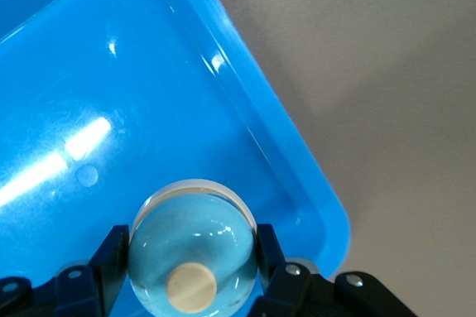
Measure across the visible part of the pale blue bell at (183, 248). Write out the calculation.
Actual size ~ 5.3 cm
Edge pixels: (129, 248), (256, 248)
Apparent size = 256 - 129 = 127 px
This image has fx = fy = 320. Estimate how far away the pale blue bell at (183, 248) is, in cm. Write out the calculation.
Depth = focal length * actual size / apparent size = 320 * 5.3 / 127 = 13.4 cm
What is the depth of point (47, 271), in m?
0.239
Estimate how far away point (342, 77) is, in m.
0.212
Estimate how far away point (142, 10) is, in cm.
20.9
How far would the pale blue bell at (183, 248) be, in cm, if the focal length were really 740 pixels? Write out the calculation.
Depth = focal length * actual size / apparent size = 740 * 5.3 / 127 = 30.9 cm
